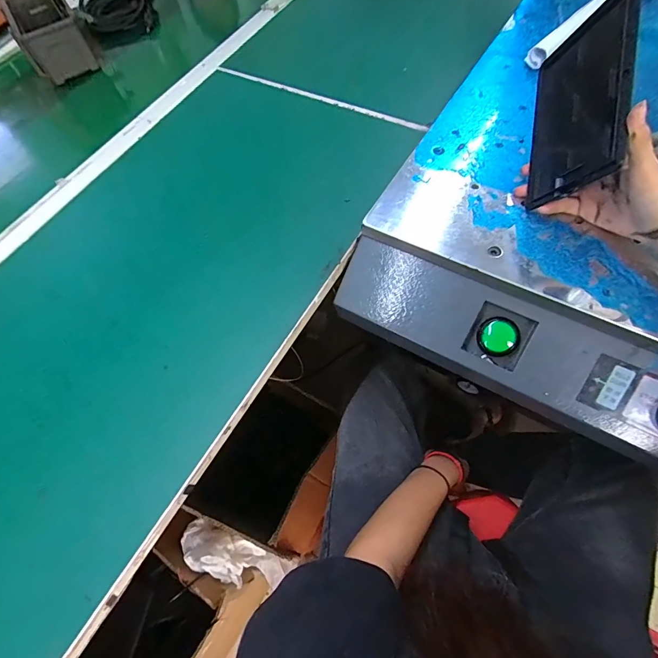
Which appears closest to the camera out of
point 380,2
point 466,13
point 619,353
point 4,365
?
point 619,353

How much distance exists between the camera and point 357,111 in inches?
22.52

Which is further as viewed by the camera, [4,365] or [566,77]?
[4,365]

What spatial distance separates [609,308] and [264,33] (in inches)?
33.91

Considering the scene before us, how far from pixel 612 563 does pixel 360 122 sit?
0.658 meters

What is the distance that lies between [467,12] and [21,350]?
0.901 m

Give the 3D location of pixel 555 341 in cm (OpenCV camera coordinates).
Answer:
(23.9, 1.4, 38.8)

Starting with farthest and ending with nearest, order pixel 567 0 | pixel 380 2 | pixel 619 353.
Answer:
pixel 380 2, pixel 567 0, pixel 619 353

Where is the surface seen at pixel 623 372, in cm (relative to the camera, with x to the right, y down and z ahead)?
(29.2, 4.4, 36.1)

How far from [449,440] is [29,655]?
799mm

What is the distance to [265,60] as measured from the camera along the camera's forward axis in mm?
789

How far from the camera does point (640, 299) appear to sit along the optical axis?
35.6cm

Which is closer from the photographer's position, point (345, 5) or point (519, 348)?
point (519, 348)

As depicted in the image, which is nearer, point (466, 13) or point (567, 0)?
point (567, 0)

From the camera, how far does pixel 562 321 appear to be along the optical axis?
382 mm

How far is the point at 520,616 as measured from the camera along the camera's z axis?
36.9cm

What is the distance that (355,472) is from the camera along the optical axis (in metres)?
0.515

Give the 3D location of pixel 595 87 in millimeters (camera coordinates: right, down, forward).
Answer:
(239, -215, 338)

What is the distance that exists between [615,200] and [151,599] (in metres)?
0.967

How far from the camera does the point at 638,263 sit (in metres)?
0.370

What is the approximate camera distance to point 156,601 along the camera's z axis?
0.712 meters

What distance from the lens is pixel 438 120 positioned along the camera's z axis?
50.4cm

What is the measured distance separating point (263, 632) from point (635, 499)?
50.3cm
